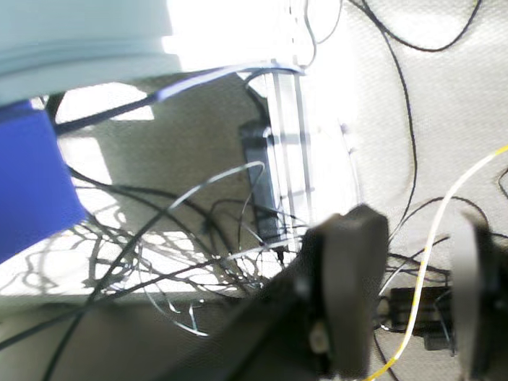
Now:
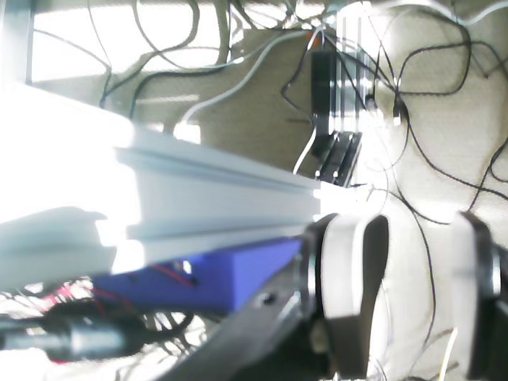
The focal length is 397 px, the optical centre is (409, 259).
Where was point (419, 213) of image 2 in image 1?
[393, 35]
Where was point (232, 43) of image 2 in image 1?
out of view
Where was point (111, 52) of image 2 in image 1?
out of view
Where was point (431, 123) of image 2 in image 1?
out of view
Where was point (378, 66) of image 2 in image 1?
out of view
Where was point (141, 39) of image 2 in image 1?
out of view
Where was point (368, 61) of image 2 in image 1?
out of view
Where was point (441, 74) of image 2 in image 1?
out of view
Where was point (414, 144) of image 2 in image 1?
out of view
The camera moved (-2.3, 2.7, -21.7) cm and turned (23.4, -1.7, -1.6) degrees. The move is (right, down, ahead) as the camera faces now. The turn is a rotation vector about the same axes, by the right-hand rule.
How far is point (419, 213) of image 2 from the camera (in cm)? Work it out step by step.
Match in image 1: (393, 35)
Lens distortion: small
Without the rotation = (393, 35) rotated by (-23.4, 1.7, 1.6) degrees = (410, 217)
Disparity in x = 410 - 419 = -9 px, too small to triangulate
Depth by eye ~ 92.3 cm
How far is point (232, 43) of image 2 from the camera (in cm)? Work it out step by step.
Match in image 1: out of view, so can't triangulate
Depth by eye ~ 88.1 cm
